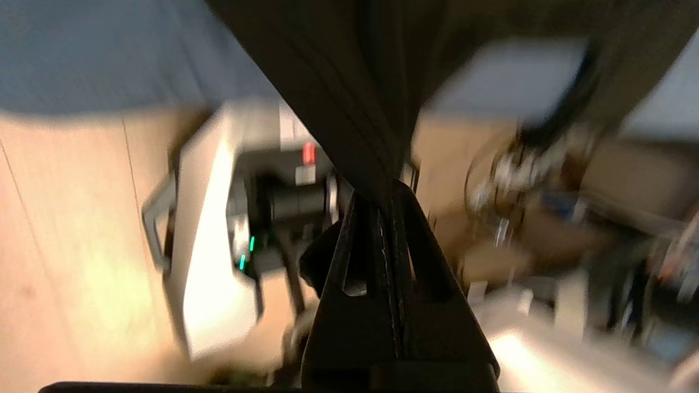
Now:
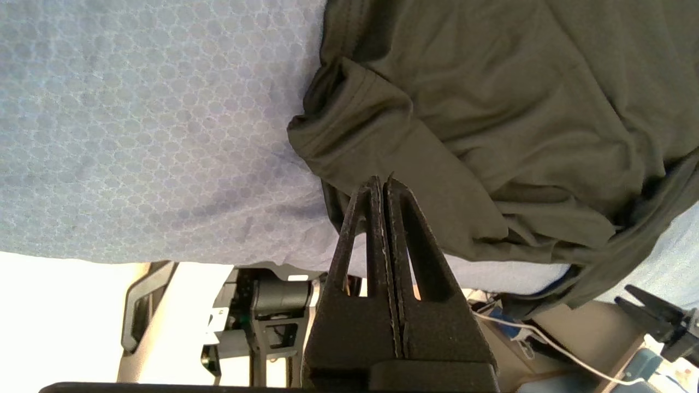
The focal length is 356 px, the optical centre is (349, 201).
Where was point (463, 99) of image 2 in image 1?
out of view
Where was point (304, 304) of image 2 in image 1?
[324, 209]
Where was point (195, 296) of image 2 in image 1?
[206, 211]
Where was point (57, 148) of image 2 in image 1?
out of view
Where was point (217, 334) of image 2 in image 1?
[246, 254]
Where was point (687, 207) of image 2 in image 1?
out of view
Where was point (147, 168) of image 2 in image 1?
out of view
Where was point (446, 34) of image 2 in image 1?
out of view
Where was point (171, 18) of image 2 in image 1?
out of view
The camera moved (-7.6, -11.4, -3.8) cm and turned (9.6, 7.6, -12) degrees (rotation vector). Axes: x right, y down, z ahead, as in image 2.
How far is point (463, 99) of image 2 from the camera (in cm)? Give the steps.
In image 1: out of view, so can't triangulate
Estimated depth ≈ 23.8 cm
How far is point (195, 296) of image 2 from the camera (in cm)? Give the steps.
In image 1: (206, 211)
Lens distortion: small
With the camera's turn undone = (206, 211) rotated by (-9.6, -7.6, 12) degrees = (140, 236)
Parallax in y = 236 − 296 = -60 px
Pixels from centre = 236 − 201 = 35 px
Depth = (focal length × move down − pixels from centre × move ahead) / parallax = (356 × (-11.4) − 35 × (-3.8)) / (-60) = (-4058.4 − (-133)) / (-60) = -3925.4 / (-60) = 65.4 cm
